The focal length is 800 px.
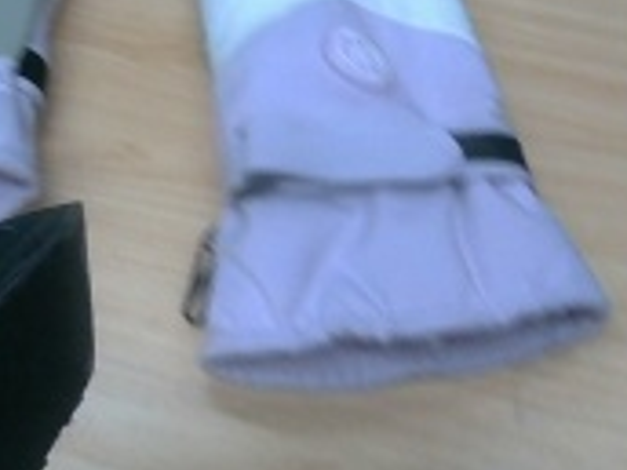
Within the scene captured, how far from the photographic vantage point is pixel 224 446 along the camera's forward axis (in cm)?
22.2

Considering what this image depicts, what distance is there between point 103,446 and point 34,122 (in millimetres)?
118

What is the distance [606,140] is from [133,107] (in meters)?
0.19

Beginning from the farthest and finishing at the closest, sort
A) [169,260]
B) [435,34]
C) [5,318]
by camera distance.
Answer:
[435,34], [169,260], [5,318]

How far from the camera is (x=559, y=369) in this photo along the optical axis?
9.56 inches

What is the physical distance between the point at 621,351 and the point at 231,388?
122 millimetres

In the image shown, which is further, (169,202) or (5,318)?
(169,202)

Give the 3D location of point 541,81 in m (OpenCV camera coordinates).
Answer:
(0.096, -0.065, 0.332)

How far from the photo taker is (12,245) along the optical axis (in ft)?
0.27

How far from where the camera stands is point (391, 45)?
0.29 meters

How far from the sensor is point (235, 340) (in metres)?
0.22

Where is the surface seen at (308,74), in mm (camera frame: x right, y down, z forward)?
(-2, -54, 267)

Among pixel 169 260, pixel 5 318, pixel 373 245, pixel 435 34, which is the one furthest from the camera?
pixel 435 34

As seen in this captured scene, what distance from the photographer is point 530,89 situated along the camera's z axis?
0.33 m

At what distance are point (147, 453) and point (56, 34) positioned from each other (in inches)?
7.68

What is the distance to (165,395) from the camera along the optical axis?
0.23 m

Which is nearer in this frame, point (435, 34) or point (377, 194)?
point (377, 194)

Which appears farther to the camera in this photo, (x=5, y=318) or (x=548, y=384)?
(x=548, y=384)

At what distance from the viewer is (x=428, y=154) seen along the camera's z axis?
0.25 meters

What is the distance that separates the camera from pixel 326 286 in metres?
0.22

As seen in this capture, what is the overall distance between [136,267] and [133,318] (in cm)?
2.0

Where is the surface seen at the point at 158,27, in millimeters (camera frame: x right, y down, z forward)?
(-67, -90, 342)
